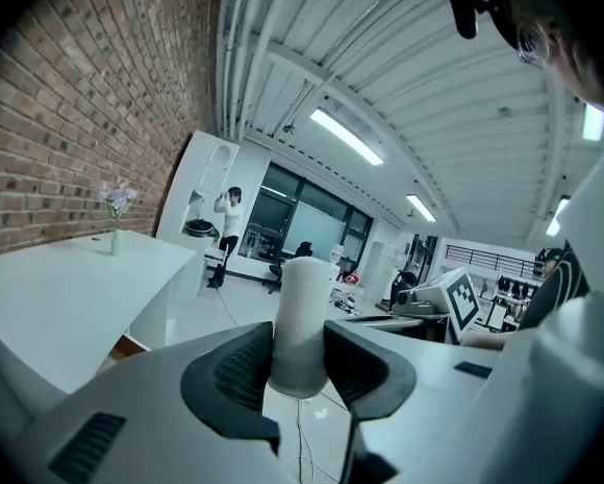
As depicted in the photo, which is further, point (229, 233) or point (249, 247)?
point (249, 247)

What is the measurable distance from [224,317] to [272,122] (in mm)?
3197

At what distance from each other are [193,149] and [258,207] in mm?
2004

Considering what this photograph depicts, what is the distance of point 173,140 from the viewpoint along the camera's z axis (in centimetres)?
110.2

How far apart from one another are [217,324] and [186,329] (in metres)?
0.327

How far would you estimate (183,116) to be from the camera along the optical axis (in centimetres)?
105.6

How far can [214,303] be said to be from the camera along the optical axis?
1.804 m

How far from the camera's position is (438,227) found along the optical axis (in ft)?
12.412

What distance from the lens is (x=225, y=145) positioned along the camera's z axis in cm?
155.9

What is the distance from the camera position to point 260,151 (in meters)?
2.986

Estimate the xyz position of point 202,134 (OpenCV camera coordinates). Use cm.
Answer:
(-111.8, -124.3, 140.8)

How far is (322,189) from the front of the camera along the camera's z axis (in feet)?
13.119

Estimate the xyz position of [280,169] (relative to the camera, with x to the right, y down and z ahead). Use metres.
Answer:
(-0.487, -1.691, 3.470)

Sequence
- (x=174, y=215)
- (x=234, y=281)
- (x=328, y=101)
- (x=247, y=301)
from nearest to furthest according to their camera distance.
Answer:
1. (x=174, y=215)
2. (x=328, y=101)
3. (x=247, y=301)
4. (x=234, y=281)

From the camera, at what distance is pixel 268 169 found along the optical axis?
333.8 cm

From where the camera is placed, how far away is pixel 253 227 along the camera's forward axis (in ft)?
11.064

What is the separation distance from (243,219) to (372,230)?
3769 millimetres

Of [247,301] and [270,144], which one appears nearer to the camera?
[247,301]

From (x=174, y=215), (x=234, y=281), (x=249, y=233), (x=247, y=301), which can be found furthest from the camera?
(x=249, y=233)

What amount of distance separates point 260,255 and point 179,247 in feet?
8.232

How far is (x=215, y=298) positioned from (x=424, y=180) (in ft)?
12.332

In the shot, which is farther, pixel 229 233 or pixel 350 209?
pixel 350 209

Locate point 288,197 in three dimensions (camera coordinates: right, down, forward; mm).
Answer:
(-302, -1045, 3627)
